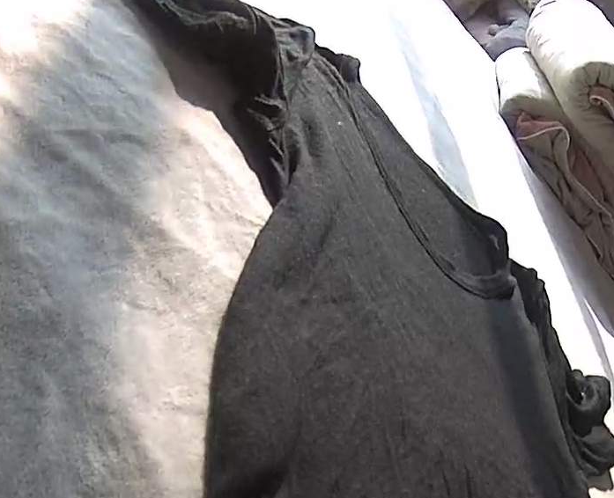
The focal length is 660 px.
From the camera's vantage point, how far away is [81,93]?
23.9cm

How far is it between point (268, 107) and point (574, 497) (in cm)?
32.3

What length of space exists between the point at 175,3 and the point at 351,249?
164mm

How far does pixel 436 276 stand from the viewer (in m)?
0.426

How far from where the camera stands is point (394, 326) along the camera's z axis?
32.9cm

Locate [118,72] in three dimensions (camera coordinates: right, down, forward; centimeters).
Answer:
(-7.9, -7.7, 26.5)

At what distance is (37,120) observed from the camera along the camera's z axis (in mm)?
212

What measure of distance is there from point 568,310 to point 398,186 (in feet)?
1.173

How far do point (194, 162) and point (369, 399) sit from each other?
0.125m

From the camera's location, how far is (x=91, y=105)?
0.240m

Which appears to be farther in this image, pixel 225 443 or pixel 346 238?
pixel 346 238

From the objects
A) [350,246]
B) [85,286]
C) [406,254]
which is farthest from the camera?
[406,254]

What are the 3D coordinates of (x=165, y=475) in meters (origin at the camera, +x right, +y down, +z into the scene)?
(-0.040, 0.061, 0.171)

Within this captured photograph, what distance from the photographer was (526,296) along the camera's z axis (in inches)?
22.31

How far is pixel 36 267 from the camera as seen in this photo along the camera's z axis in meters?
0.176

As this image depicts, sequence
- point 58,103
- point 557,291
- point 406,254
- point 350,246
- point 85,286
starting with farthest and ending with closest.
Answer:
point 557,291 → point 406,254 → point 350,246 → point 58,103 → point 85,286

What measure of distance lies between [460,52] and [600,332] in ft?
2.063

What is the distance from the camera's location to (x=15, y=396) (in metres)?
0.149

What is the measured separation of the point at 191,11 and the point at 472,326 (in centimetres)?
26.6

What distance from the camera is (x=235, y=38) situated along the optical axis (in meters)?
0.334

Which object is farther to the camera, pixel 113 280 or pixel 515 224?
pixel 515 224

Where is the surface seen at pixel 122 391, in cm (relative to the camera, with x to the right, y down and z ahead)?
(-5.2, 3.9, 17.8)

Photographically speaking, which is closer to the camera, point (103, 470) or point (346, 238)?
point (103, 470)
